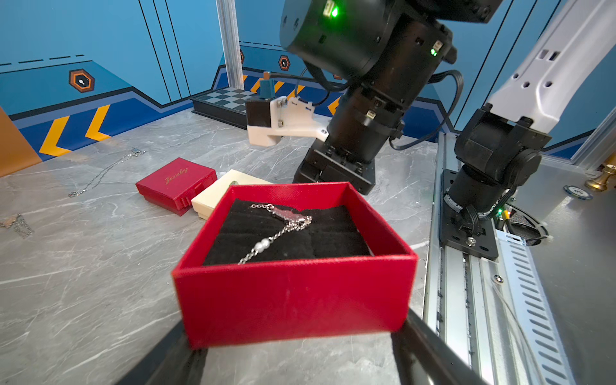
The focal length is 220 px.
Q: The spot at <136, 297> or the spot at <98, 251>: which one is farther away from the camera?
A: the spot at <98, 251>
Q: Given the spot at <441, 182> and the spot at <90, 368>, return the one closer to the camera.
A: the spot at <90, 368>
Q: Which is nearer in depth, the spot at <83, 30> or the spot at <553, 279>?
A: the spot at <553, 279>
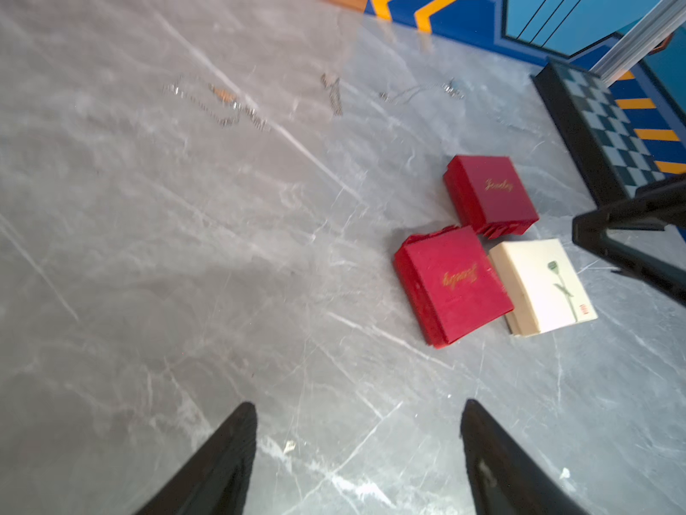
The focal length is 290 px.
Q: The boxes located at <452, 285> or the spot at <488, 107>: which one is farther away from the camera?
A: the spot at <488, 107>
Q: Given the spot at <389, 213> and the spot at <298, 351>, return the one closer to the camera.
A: the spot at <298, 351>
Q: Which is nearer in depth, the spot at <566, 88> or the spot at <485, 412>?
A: the spot at <485, 412>
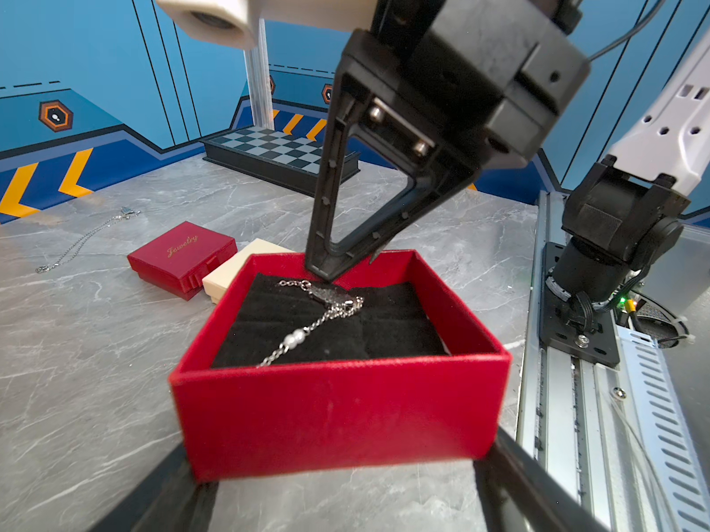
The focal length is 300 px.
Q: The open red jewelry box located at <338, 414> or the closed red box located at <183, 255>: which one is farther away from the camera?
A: the closed red box
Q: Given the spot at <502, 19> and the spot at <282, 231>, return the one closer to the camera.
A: the spot at <502, 19>
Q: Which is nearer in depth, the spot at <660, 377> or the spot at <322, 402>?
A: the spot at <322, 402>
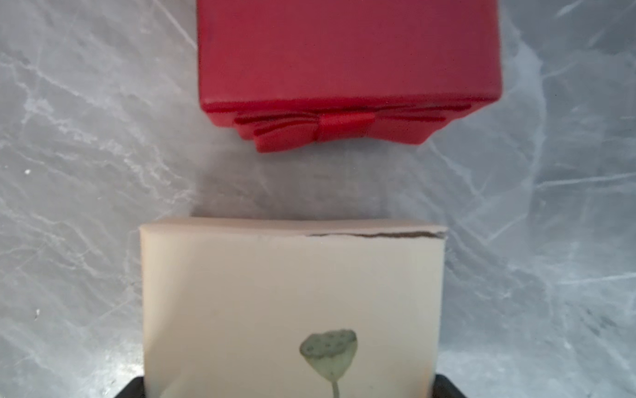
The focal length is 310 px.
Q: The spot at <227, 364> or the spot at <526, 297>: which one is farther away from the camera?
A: the spot at <526, 297>
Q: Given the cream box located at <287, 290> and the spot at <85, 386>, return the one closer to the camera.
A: the cream box located at <287, 290>
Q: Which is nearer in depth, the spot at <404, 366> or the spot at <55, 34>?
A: the spot at <404, 366>
